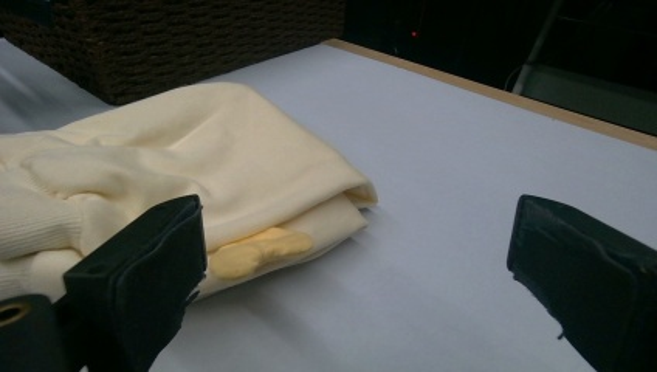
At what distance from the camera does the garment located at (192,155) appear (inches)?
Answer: Approximately 7.6 in.
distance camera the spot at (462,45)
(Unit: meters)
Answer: Approximately 1.696 m.
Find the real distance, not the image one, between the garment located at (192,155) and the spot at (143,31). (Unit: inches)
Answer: Approximately 7.6 in.
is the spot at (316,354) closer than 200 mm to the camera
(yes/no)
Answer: Yes.
